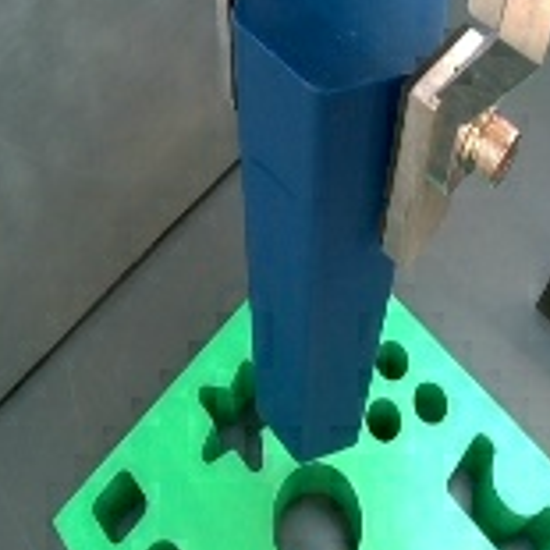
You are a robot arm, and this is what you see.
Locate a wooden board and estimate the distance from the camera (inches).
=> I can't see the wooden board here.
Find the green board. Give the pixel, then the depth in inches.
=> (168, 477), 13.5 inches
